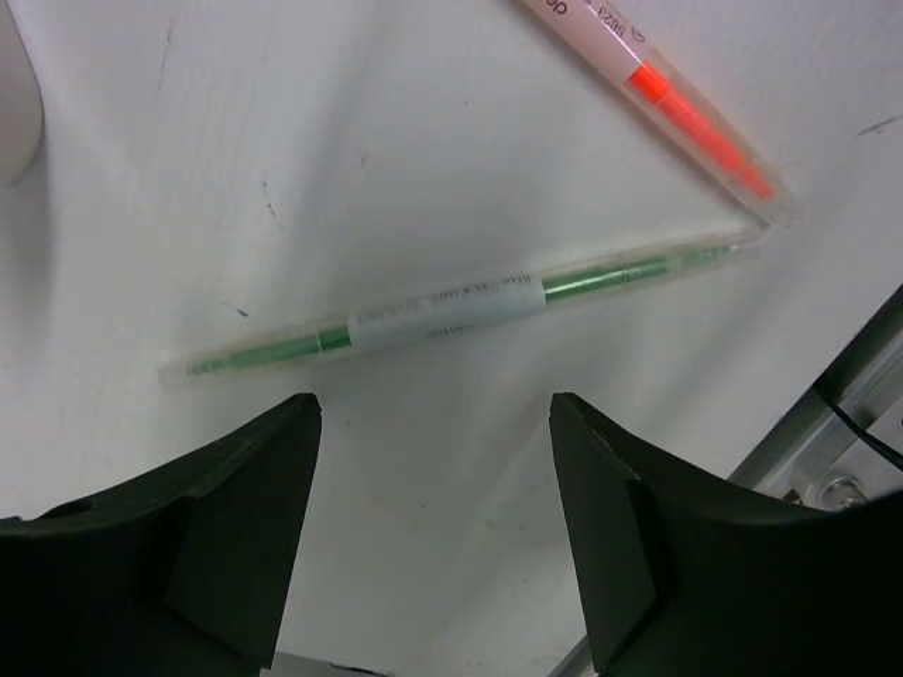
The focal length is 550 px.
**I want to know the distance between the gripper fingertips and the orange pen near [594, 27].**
3.8 in

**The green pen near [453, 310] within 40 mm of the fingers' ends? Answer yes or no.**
Yes

